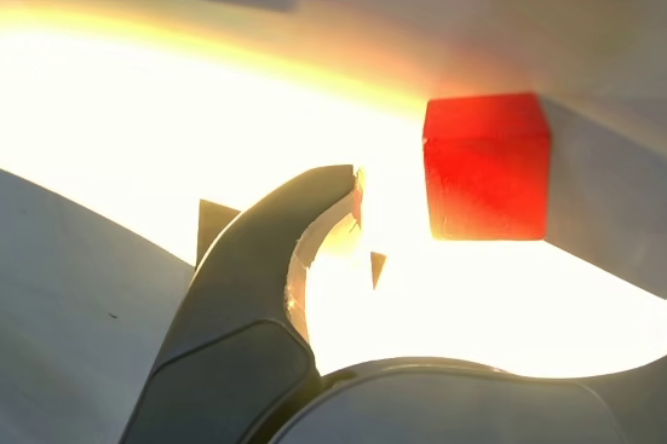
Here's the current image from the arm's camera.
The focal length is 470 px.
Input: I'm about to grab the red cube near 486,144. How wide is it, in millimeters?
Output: 38 millimeters.
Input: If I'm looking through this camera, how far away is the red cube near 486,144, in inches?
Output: 5.8 inches.
